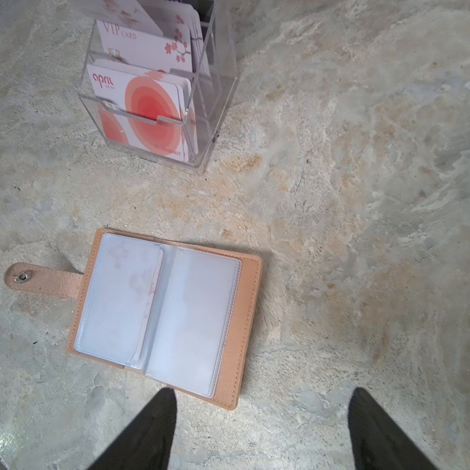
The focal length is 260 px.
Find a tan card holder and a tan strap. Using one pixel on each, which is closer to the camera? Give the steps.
Tan card holder: pixel (167, 297), depth ≈ 21.6 cm
Tan strap: pixel (31, 278), depth ≈ 24.3 cm
Depths: 21.6 < 24.3
Closer: tan card holder
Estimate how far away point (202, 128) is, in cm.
21.8
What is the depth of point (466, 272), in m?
0.19
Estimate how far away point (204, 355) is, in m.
0.20
